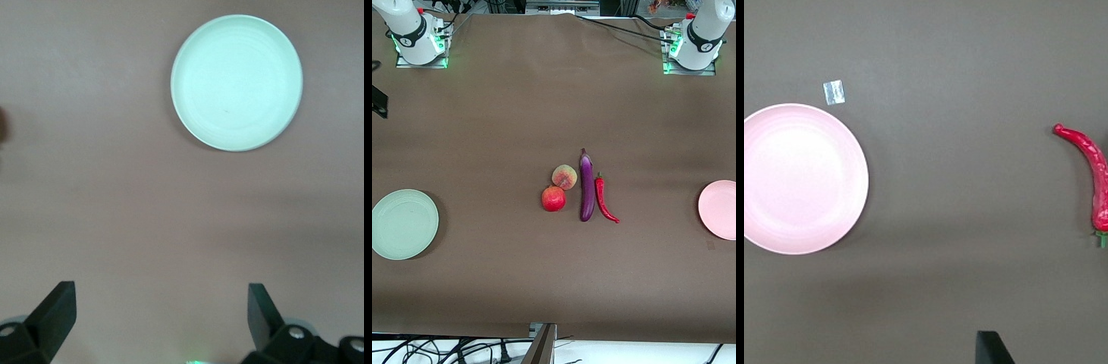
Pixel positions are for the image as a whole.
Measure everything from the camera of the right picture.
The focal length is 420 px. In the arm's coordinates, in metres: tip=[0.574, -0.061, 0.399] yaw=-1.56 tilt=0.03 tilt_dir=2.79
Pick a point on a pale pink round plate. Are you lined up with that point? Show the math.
Pale pink round plate: pixel (794, 178)
Where the gripper would land: (876, 193)
Offset right in the picture: about -0.110 m
Offset up in the picture: about 0.023 m
Picture right, in the arm's axes = (cos(yaw), sin(yaw)) = (cos(-1.56), sin(-1.56)) = (0.011, -1.000)
Picture up, in the arm's axes = (-sin(yaw), cos(yaw)) = (1.000, 0.011)
Move = offset right * picture right + offset up * picture up = -0.110 * (0.011, -1.000) + 0.023 * (1.000, 0.011) = (0.022, 0.110) m
Goal = tip + move = (0.574, -0.061) + (0.022, 0.110) = (0.596, 0.049) m
Distance to move = sqrt(0.022^2 + 0.110^2) = 0.112 m
Lined up (within 0.02 m)? 0.112 >= 0.02, so no
